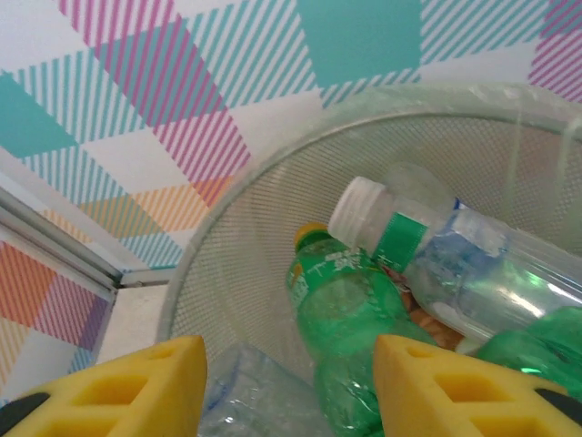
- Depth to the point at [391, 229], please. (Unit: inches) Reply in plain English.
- 7.4 inches, roughly.
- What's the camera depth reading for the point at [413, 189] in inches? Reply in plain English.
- It's 9.5 inches away.
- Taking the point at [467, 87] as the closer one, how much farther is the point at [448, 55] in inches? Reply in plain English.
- The point at [448, 55] sits 3.3 inches further back.
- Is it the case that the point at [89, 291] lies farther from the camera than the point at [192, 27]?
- yes
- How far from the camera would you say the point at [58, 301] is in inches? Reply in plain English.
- Its depth is about 21.2 inches.
